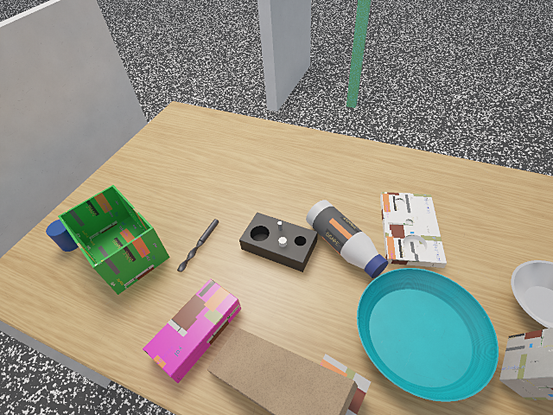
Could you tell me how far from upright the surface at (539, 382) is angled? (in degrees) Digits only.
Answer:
0
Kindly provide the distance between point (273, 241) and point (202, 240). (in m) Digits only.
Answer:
0.11
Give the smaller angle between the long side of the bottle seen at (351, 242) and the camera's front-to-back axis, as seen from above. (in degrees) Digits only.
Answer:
32
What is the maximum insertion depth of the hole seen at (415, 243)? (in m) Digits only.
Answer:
0.01
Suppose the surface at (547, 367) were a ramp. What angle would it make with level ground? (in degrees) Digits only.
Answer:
70
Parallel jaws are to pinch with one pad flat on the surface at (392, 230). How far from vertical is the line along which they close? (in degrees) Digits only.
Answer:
0
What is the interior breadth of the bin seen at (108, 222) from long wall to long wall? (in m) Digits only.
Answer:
0.08
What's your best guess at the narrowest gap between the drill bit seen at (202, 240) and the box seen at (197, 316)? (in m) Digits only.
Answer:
0.05
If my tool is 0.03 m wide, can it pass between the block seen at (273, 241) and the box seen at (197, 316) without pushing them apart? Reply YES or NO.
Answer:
YES.
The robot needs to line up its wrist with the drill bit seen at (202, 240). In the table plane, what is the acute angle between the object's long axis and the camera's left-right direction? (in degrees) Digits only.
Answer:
64
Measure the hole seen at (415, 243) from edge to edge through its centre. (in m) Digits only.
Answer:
0.03
